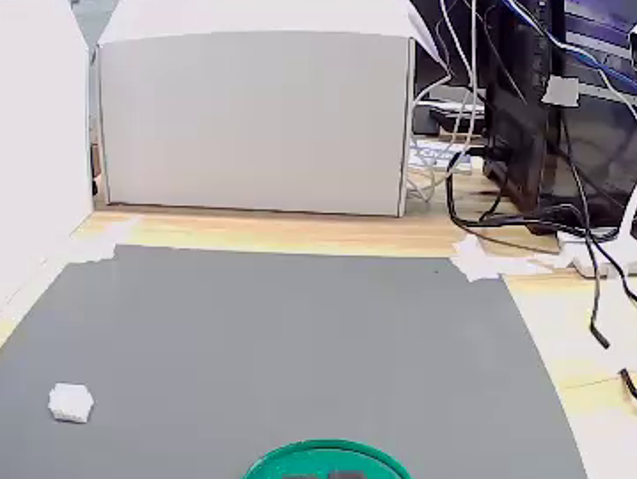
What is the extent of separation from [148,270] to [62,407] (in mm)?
187

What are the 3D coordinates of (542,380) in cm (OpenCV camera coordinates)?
(14.5, 9.5, 28.2)

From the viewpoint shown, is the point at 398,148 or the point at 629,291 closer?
the point at 629,291

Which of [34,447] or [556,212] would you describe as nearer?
[34,447]

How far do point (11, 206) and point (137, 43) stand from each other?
0.731 ft

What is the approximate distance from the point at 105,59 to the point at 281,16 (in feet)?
0.646

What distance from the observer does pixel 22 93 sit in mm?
343

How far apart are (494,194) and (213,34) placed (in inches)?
14.94

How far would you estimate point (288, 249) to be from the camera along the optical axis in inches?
17.98

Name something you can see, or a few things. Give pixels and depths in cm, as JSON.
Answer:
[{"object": "green lid", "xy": [346, 462], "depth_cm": 23.1}, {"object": "white terminal", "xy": [71, 400], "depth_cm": 24.7}]

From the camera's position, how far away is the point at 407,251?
0.456 m

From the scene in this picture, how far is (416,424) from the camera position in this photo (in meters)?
0.259

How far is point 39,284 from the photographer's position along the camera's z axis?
375 millimetres

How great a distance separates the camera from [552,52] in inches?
16.23

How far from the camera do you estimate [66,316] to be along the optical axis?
33.9 centimetres

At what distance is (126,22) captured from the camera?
47.3 centimetres

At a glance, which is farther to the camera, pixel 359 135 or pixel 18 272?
pixel 359 135

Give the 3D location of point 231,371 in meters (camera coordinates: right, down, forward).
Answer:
(-0.054, 0.083, 0.301)
